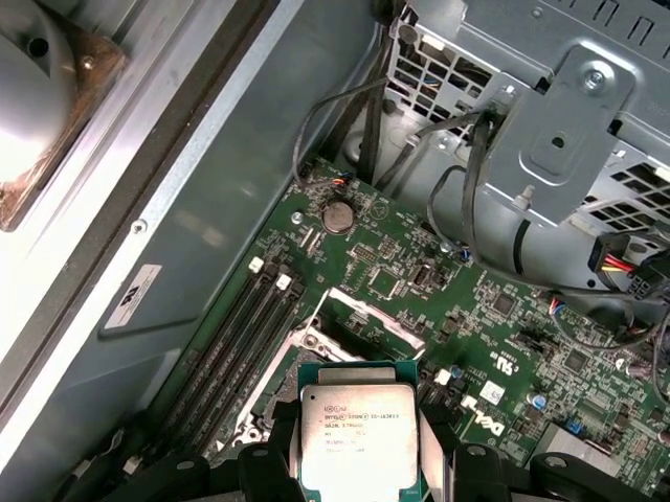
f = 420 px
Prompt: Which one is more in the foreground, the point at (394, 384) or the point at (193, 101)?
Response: the point at (193, 101)

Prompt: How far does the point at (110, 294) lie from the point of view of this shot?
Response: ~5.1 inches

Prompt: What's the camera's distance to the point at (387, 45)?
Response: ~10.0 inches

